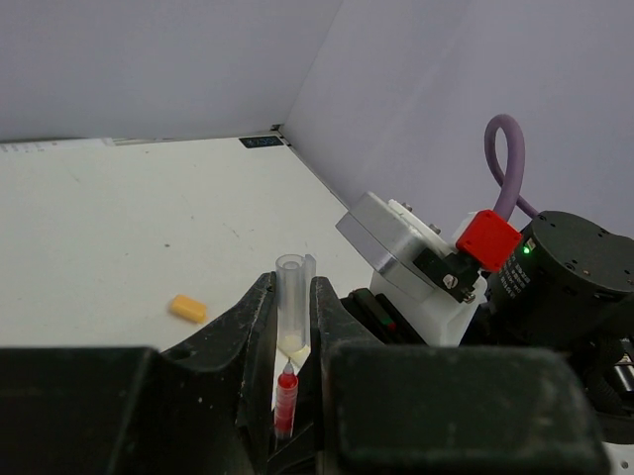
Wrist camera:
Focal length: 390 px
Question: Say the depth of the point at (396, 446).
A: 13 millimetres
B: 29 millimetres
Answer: B: 29 millimetres

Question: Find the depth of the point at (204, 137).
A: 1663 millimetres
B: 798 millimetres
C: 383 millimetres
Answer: B: 798 millimetres

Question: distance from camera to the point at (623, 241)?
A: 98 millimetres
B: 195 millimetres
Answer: B: 195 millimetres

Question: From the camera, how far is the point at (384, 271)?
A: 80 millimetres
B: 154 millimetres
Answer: B: 154 millimetres

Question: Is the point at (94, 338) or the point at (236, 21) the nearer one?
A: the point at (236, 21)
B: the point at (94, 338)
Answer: B: the point at (94, 338)

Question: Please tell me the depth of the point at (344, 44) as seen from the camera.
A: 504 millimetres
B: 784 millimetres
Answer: B: 784 millimetres

